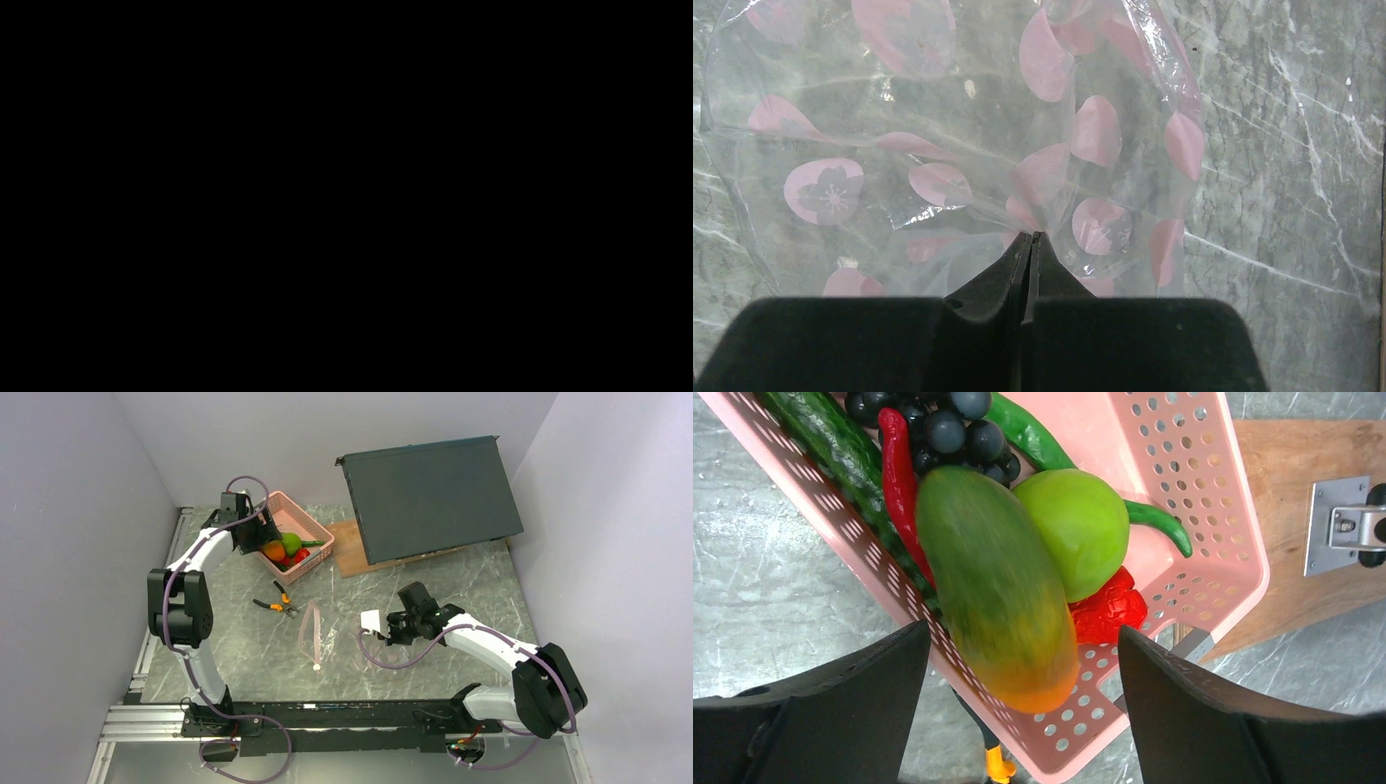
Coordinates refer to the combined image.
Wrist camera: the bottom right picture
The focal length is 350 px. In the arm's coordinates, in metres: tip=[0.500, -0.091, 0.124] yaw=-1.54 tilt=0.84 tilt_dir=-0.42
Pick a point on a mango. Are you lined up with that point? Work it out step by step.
Mango: at (995, 588)
Spot straight below the gripper: (1024, 631)
Error right in the image: about -0.014 m
Error up in the image: about 0.019 m
Image right, in the arm's axes = (cos(yaw), sin(yaw)) = (cos(-1.54), sin(-1.54)) = (0.031, -1.000)
Image up, in the arm's axes = (-sin(yaw), cos(yaw)) = (1.000, 0.031)
Move = error right * image right + error up * image up = -0.014 * (0.031, -1.000) + 0.019 * (1.000, 0.031) = (0.019, 0.015) m
Target = tip + move = (0.500, -0.091) + (0.019, 0.015) = (0.519, -0.076) m
Distance to move = sqrt(0.019^2 + 0.015^2) = 0.024 m
Lined up (within 0.02 m)? 0.024 >= 0.02, so no
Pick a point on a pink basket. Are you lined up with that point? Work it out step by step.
Pink basket: at (1199, 490)
Spot straight below the gripper: (1024, 631)
Error right in the image: about 0.150 m
Error up in the image: about 0.073 m
Image right, in the arm's axes = (cos(yaw), sin(yaw)) = (cos(-1.54), sin(-1.54)) = (0.031, -1.000)
Image up, in the arm's axes = (-sin(yaw), cos(yaw)) = (1.000, 0.031)
Move = error right * image right + error up * image up = 0.150 * (0.031, -1.000) + 0.073 * (1.000, 0.031) = (0.078, -0.148) m
Target = tip + move = (0.500, -0.091) + (0.078, -0.148) = (0.578, -0.239) m
Distance to move = sqrt(0.078^2 + (-0.148)^2) = 0.167 m
Lined up (within 0.02 m)? 0.167 >= 0.02, so no
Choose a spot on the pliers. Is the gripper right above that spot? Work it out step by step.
Pliers: at (998, 764)
Spot straight below the gripper: (1024, 631)
Error right in the image: about 0.022 m (measured in the arm's xy plane; from this camera angle, the point appears left of the landing spot)
Error up in the image: about -0.133 m
Image right, in the arm's axes = (cos(yaw), sin(yaw)) = (cos(-1.54), sin(-1.54)) = (0.031, -1.000)
Image up, in the arm's axes = (-sin(yaw), cos(yaw)) = (1.000, 0.031)
Move = error right * image right + error up * image up = 0.022 * (0.031, -1.000) + (-0.133) * (1.000, 0.031) = (-0.132, -0.026) m
Target = tip + move = (0.500, -0.091) + (-0.132, -0.026) = (0.368, -0.117) m
Distance to move = sqrt((-0.132)^2 + (-0.026)^2) = 0.135 m
Lined up (within 0.02 m)? 0.135 >= 0.02, so no
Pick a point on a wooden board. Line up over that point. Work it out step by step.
Wooden board: at (1299, 466)
Spot straight below the gripper: (1024, 631)
Error right in the image: about 0.327 m
Error up in the image: about 0.112 m
Image right, in the arm's axes = (cos(yaw), sin(yaw)) = (cos(-1.54), sin(-1.54)) = (0.031, -1.000)
Image up, in the arm's axes = (-sin(yaw), cos(yaw)) = (1.000, 0.031)
Move = error right * image right + error up * image up = 0.327 * (0.031, -1.000) + 0.112 * (1.000, 0.031) = (0.122, -0.324) m
Target = tip + move = (0.500, -0.091) + (0.122, -0.324) = (0.622, -0.415) m
Distance to move = sqrt(0.122^2 + (-0.324)^2) = 0.346 m
Lined up to begin with (within 0.02 m)? 0.346 >= 0.02, so no
